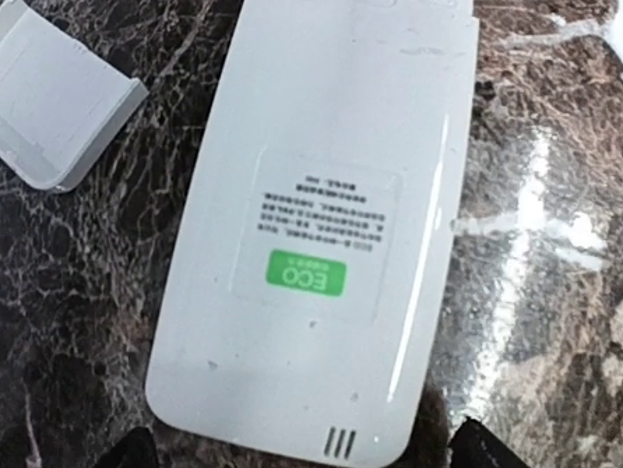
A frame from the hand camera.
- the spot at pixel (x=162, y=147) depth estimate (millimeters): 112
- the spot at pixel (x=145, y=49) vs the spot at pixel (x=308, y=221) nearer camera: spot at pixel (x=308, y=221)
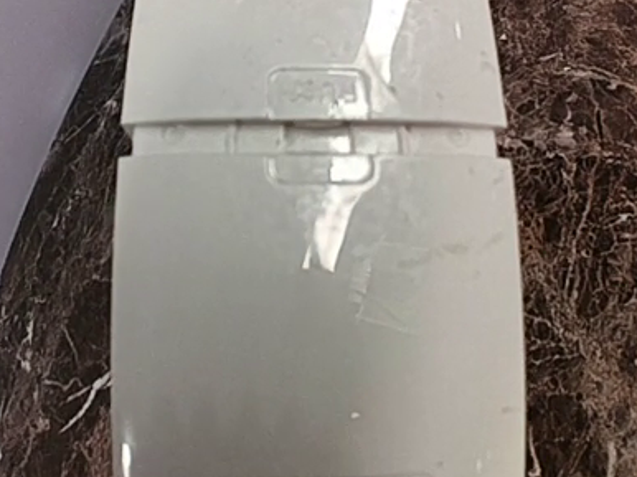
- the spot at pixel (x=37, y=438) depth estimate (millimeters): 361
- the spot at pixel (x=132, y=296) vs the spot at pixel (x=566, y=63) nearer camera: spot at pixel (x=132, y=296)
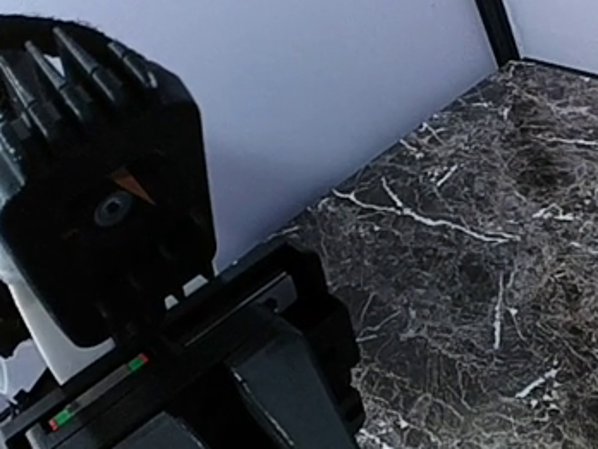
- the spot at pixel (x=19, y=152) depth estimate (millimeters): 73
- the spot at pixel (x=318, y=61) vs the spot at pixel (x=152, y=367) nearer camera: spot at pixel (x=152, y=367)
